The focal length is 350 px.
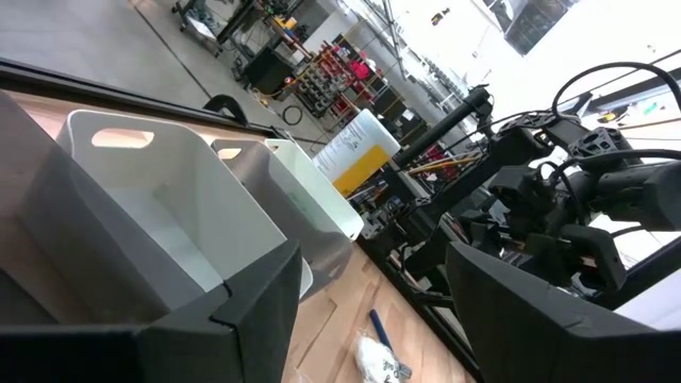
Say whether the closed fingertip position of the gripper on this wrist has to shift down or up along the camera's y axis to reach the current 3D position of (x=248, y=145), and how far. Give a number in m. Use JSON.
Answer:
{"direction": "up", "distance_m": 0.088}

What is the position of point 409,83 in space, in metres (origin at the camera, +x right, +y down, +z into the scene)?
(0.807, -1.366, 4.223)

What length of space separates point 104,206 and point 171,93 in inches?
104.35

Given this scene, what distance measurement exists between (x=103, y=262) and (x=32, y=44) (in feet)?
7.463

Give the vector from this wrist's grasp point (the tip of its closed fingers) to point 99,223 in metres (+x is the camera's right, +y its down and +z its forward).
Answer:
(-0.169, 0.000, 0.113)

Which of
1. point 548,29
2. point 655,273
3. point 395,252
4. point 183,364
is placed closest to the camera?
point 183,364

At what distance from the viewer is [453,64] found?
13.386 feet

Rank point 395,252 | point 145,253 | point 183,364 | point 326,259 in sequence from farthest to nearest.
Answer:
1. point 395,252
2. point 326,259
3. point 145,253
4. point 183,364

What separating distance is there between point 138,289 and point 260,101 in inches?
147.91

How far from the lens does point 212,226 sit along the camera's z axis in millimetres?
359

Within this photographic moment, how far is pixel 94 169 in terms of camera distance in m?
0.288

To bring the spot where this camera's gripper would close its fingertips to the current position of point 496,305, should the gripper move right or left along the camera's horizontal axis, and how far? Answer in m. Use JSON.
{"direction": "right", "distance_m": 0.025}

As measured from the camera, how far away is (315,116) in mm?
4402

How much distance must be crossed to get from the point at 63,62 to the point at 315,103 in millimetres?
2763

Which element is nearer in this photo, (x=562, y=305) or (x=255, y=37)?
(x=562, y=305)

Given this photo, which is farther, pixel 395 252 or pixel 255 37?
pixel 255 37

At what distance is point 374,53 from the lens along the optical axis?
4214 millimetres

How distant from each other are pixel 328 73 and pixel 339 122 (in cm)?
60.5

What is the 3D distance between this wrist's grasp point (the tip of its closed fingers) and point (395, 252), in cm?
74.1

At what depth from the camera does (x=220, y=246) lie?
358 millimetres

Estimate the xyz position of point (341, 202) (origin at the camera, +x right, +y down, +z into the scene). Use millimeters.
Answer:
(-4, 14, 601)

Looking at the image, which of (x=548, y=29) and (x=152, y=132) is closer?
(x=152, y=132)

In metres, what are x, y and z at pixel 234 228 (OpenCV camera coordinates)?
(-0.111, 0.034, 0.353)

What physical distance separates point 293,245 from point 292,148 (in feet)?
1.818

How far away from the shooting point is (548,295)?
0.070 m

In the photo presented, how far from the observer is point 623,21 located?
2840 millimetres

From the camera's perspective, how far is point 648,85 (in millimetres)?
2635
